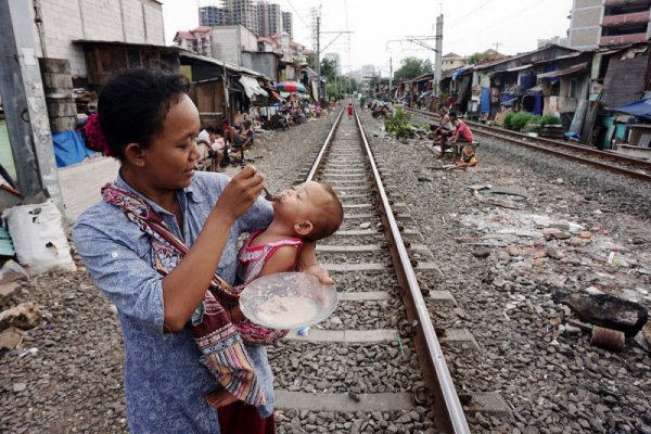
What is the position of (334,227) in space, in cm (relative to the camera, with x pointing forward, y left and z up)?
(179, -4, -4)

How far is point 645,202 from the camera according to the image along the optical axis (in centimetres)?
757

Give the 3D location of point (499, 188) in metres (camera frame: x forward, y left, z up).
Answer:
(8.48, -3.44, 0.57)

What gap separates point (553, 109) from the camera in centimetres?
2128

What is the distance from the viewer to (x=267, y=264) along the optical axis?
145 centimetres

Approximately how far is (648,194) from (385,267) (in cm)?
665

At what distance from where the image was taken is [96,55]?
41.3 ft

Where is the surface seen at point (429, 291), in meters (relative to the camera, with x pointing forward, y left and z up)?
(3.68, -0.89, -0.64)

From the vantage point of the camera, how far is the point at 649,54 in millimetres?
14719

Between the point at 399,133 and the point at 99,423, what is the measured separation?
53.9 feet

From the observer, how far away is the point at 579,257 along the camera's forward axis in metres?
4.95

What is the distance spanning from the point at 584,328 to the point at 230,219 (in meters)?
3.28

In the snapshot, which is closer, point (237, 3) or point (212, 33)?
point (212, 33)

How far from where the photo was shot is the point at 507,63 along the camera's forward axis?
94.4 feet

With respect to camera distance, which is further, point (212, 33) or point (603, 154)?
point (212, 33)

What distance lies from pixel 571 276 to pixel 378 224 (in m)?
2.36

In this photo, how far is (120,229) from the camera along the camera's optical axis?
3.49 feet

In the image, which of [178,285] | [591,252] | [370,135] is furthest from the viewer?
[370,135]

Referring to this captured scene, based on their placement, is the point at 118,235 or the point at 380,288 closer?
the point at 118,235

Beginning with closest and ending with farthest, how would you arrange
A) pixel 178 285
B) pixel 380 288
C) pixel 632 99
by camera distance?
pixel 178 285 < pixel 380 288 < pixel 632 99

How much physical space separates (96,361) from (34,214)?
8.04ft

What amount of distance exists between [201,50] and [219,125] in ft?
110

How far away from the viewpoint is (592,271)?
454 cm
